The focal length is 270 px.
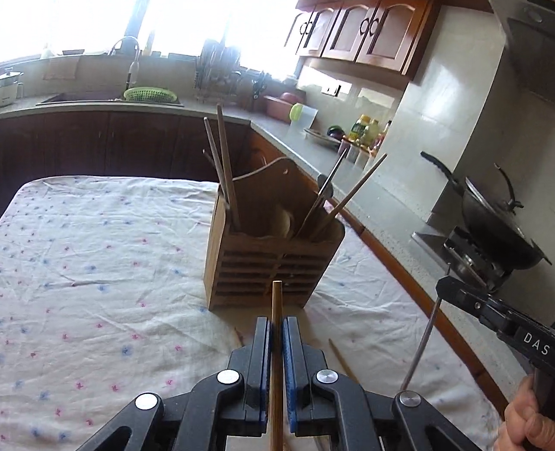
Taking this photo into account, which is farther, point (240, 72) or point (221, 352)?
point (240, 72)

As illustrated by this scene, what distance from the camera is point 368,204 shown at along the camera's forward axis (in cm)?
71.9

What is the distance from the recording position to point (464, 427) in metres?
0.24

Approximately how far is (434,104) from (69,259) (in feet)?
3.61

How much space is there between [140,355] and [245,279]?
15.0 centimetres

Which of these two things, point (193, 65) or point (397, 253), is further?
point (193, 65)

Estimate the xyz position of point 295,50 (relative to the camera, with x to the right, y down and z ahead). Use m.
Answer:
(0.114, -1.171, 1.487)

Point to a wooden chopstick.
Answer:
(276, 377)

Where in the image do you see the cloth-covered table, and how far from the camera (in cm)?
(70, 290), 25.4 cm

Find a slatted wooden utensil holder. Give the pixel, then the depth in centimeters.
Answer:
(269, 260), 30.0 centimeters

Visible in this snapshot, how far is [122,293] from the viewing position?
28.6cm

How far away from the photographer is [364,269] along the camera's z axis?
521mm

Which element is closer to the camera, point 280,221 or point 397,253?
point 280,221

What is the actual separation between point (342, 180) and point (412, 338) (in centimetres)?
55.9

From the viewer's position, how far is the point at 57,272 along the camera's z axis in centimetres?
26.5

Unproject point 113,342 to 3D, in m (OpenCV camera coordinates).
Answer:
(-0.178, 0.121, 0.227)

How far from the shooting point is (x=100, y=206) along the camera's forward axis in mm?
413

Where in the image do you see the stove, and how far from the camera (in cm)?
(469, 258), 59.6 cm

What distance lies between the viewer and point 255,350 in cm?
8.9

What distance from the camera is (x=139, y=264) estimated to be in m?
0.34

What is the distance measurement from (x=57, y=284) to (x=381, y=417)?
37.0cm
